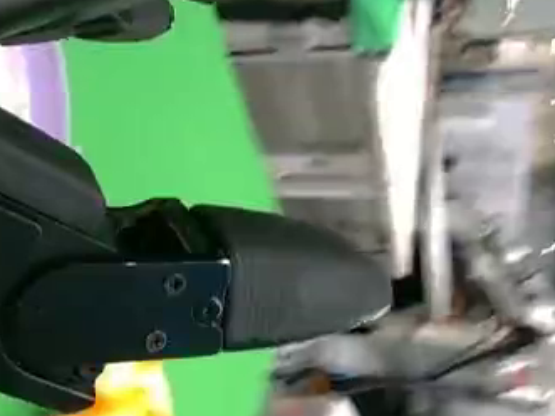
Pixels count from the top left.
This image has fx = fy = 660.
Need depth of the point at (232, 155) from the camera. 63 cm from the camera.
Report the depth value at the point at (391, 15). Looks like 107 cm.
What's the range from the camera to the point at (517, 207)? Around 545 cm.
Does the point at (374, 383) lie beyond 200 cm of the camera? Yes.
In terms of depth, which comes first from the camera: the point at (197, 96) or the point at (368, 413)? That's the point at (197, 96).
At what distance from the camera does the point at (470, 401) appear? The point at (470, 401) sits about 274 cm away.
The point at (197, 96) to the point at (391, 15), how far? Just about 62 cm.
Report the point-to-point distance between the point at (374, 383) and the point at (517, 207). Around 312 cm, point to point.
